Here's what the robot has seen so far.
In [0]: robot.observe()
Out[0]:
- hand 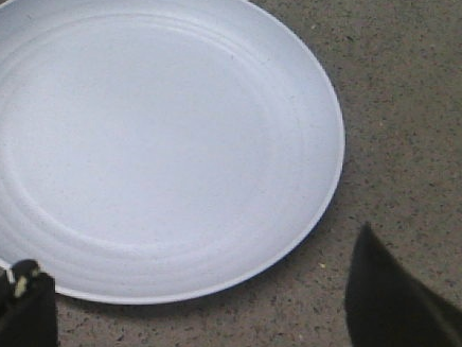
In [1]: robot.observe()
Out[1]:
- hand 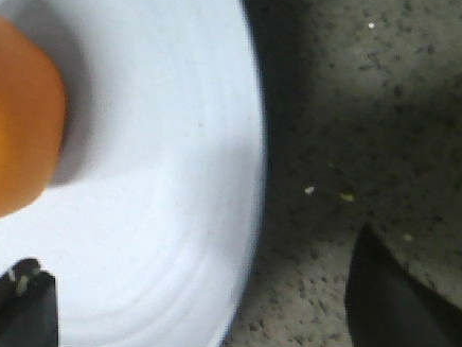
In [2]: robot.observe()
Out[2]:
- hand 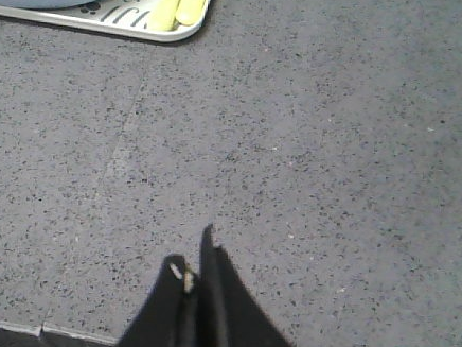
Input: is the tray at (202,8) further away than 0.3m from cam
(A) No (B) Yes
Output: B
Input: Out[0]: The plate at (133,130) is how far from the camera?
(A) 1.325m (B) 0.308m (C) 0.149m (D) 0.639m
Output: B
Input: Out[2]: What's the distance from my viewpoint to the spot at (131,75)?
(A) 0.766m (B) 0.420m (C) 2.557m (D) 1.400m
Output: B
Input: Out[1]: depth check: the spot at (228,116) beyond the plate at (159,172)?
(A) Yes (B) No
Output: B
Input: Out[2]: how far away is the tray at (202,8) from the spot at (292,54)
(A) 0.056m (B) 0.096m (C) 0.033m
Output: B
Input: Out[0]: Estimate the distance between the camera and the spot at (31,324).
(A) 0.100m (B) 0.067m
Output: A
